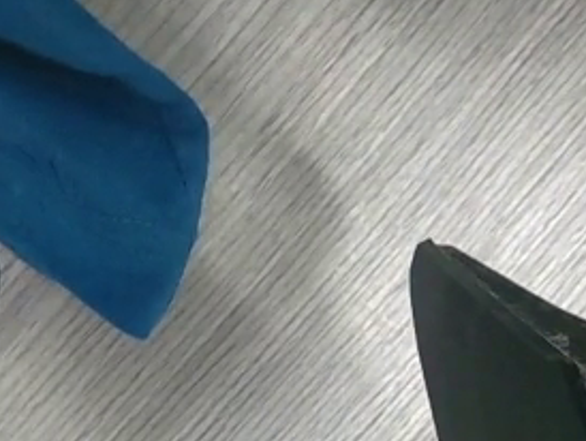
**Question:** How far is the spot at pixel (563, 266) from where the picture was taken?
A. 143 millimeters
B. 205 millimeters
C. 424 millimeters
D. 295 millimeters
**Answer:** B

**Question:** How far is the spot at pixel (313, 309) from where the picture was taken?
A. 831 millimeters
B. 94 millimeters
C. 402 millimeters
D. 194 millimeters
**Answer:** D

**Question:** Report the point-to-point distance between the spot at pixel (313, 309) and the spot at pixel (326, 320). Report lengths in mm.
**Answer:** 4 millimeters.

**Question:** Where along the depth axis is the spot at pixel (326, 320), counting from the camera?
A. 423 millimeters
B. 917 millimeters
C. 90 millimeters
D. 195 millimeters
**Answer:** D

